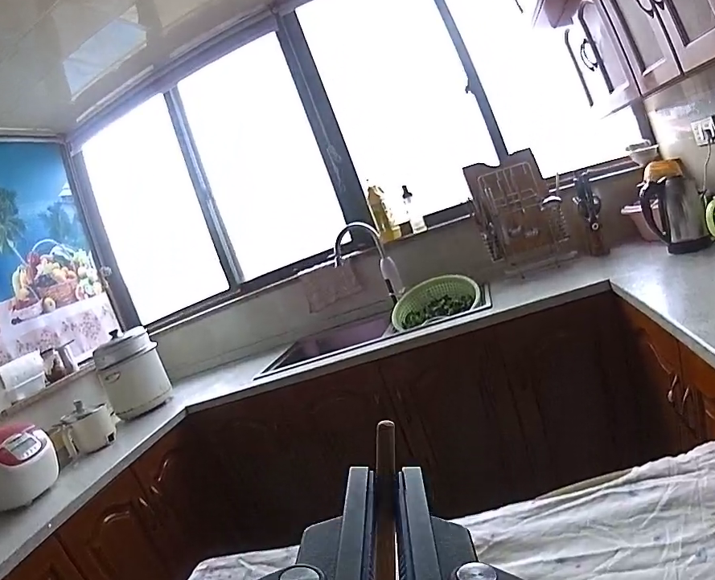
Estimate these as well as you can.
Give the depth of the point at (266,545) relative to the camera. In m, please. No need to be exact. 1.67 meters.
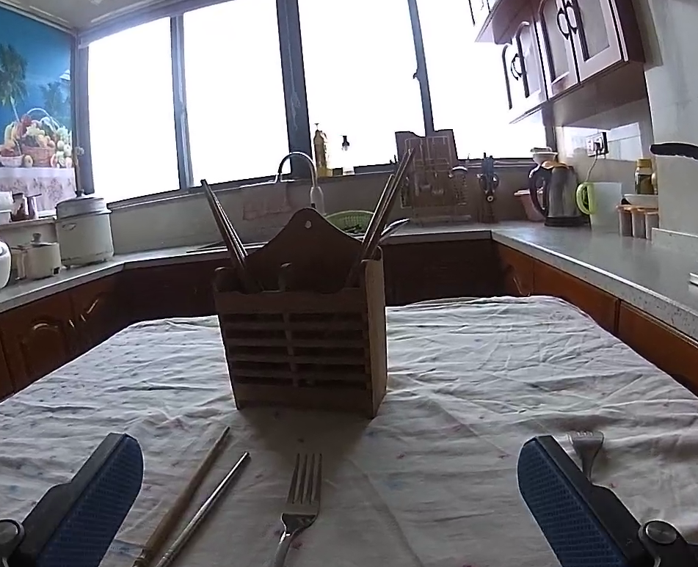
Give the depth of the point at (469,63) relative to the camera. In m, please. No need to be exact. 2.15 meters.
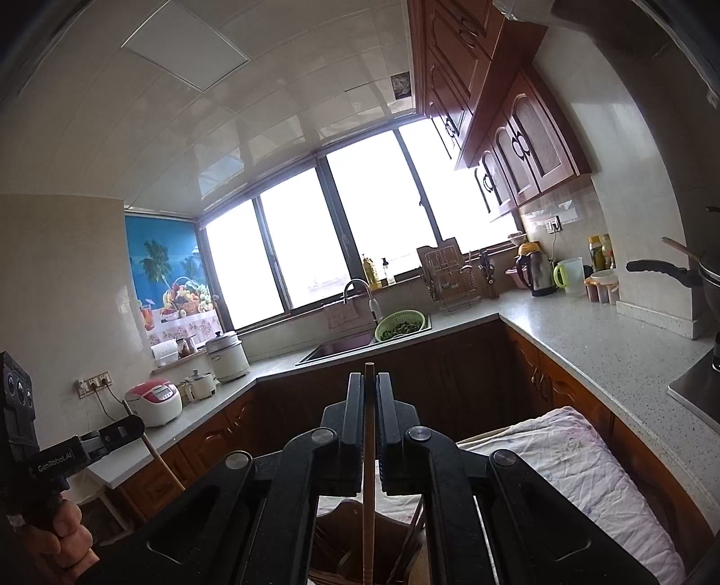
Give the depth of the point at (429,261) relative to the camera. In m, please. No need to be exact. 1.68 meters.
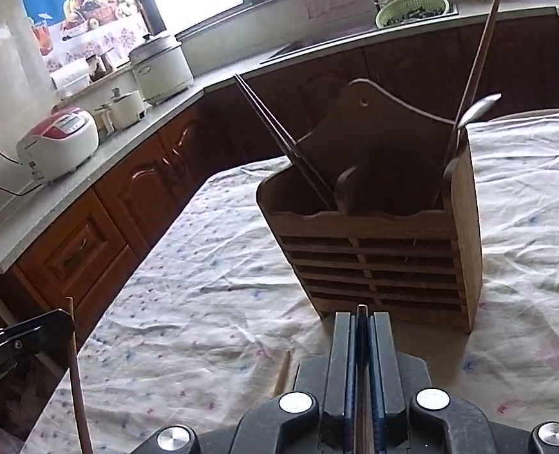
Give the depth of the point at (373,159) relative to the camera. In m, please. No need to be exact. 0.29 meters.
